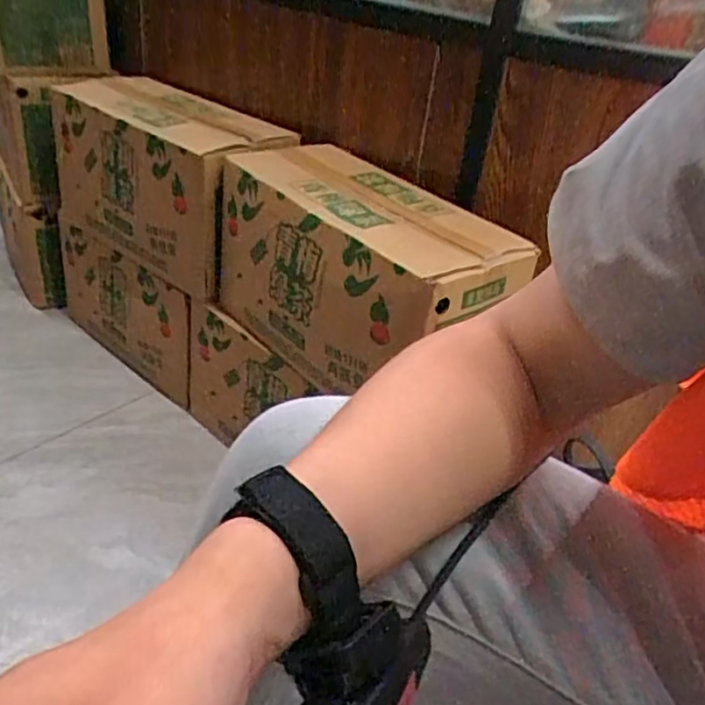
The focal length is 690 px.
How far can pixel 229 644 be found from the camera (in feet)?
0.677

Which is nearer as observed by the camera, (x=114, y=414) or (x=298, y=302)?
(x=298, y=302)

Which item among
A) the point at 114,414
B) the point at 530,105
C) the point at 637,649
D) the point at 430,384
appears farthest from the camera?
the point at 114,414

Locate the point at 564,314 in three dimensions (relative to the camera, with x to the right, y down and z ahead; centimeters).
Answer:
(11.6, -2.1, 37.4)

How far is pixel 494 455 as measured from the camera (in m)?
0.334

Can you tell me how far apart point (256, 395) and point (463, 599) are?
2.075 ft

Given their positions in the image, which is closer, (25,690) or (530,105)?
(25,690)

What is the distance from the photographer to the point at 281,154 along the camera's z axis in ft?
2.942

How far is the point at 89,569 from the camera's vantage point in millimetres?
869

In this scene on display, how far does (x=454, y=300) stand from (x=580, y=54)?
33.1cm

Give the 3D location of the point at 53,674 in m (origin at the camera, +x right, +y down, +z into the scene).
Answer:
(-0.081, 0.087, 0.186)

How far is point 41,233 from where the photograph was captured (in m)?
1.286

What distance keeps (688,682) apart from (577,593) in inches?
2.82

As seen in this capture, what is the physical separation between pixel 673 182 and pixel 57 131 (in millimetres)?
1118

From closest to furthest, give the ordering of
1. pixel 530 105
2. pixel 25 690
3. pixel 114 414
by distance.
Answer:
pixel 25 690
pixel 530 105
pixel 114 414

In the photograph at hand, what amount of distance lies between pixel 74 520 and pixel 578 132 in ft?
2.671

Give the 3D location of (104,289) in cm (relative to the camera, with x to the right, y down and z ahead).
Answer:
(-42.7, -10.8, 118.2)

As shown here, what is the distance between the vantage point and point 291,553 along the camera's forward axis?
0.796 feet

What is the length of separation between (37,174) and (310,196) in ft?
2.277

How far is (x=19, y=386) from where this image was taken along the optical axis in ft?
3.789

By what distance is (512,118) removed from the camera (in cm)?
79.9

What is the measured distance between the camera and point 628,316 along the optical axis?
303 mm

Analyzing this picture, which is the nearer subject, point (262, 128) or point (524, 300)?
point (524, 300)
